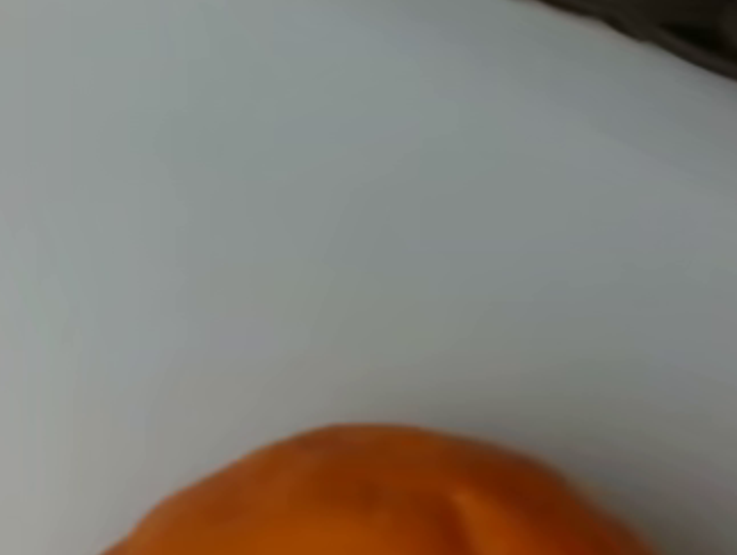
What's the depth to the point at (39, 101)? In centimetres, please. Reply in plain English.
Roughly 19.4 cm from the viewpoint.
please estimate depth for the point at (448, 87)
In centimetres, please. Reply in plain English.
Roughly 19.2 cm.
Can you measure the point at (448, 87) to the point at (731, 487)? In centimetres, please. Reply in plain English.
Roughly 6.5 cm.
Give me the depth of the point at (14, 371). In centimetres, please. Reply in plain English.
It's roughly 18.4 cm from the lens.
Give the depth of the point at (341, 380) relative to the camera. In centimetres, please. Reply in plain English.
Looks like 18.3 cm.
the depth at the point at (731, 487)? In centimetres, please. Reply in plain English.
About 17.7 cm from the camera.
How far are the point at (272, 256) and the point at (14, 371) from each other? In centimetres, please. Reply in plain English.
~3.8 cm
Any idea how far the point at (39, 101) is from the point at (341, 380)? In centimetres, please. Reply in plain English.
5.9 cm
